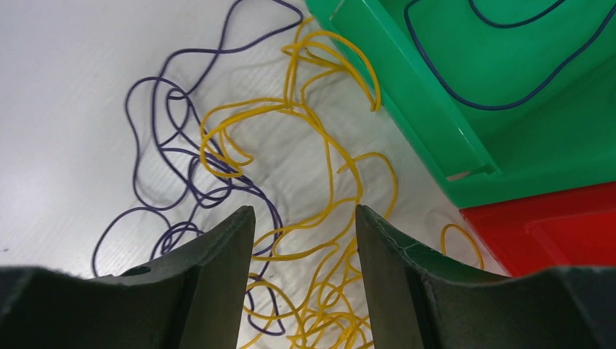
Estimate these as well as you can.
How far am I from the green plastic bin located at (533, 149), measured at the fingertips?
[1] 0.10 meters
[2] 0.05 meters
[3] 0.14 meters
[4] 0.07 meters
[1]
